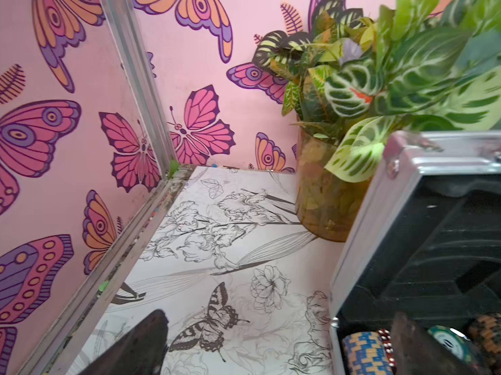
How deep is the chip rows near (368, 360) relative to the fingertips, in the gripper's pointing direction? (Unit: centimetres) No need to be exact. 6
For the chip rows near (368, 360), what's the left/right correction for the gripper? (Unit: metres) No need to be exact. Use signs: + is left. -0.08
